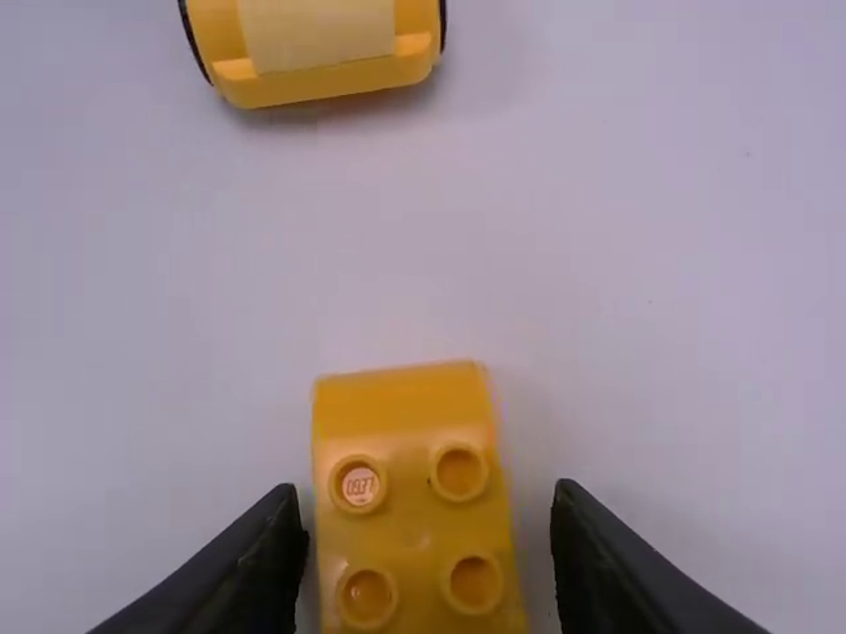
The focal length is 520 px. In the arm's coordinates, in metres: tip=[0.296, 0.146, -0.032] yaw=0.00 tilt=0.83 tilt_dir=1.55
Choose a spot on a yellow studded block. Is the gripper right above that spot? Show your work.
Yellow studded block: at (415, 548)
Where the gripper would land: (428, 513)
Error right in the image: about -0.002 m
Error up in the image: about -0.005 m
Image right, in the arm's axes = (cos(yaw), sin(yaw)) = (cos(0.00), sin(0.00)) = (1.000, 0.000)
Image up, in the arm's axes = (-sin(yaw), cos(yaw)) = (0.000, 1.000)
Move = error right * image right + error up * image up = -0.002 * (1.000, 0.000) + (-0.005) * (0.000, 1.000) = (-0.002, -0.005) m
Target = tip + move = (0.296, 0.146) + (-0.002, -0.005) = (0.294, 0.141) m
Distance to move = sqrt((-0.002)^2 + (-0.005)^2) = 0.005 m
Lined up (within 0.02 m)? 0.005 < 0.02, so yes
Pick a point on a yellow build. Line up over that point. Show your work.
Yellow build: at (266, 52)
Where the gripper would land: (428, 513)
Error right in the image: about -0.035 m
Error up in the image: about 0.094 m
Image right, in the arm's axes = (cos(yaw), sin(yaw)) = (cos(0.00), sin(0.00)) = (1.000, 0.000)
Image up, in the arm's axes = (-sin(yaw), cos(yaw)) = (0.000, 1.000)
Move = error right * image right + error up * image up = -0.035 * (1.000, 0.000) + 0.094 * (0.000, 1.000) = (-0.035, 0.094) m
Target = tip + move = (0.296, 0.146) + (-0.035, 0.094) = (0.261, 0.240) m
Distance to move = sqrt((-0.035)^2 + 0.094^2) = 0.100 m
Already lined up (within 0.02 m)? 0.100 >= 0.02, so no
